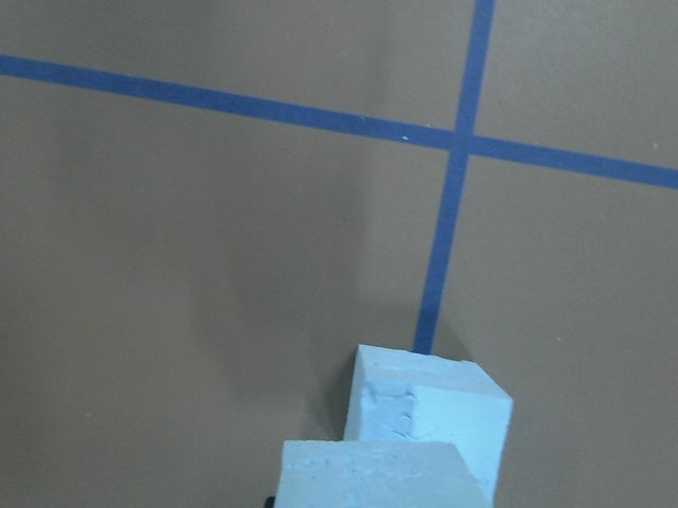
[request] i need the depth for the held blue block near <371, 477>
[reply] 13.9 cm
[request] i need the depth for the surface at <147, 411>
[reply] 25.5 cm
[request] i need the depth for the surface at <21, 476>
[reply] 25.7 cm
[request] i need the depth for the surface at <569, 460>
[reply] 25.9 cm
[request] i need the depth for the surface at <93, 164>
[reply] 24.7 cm
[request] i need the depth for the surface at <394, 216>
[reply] 25.0 cm
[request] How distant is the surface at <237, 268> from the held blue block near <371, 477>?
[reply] 14.0 cm
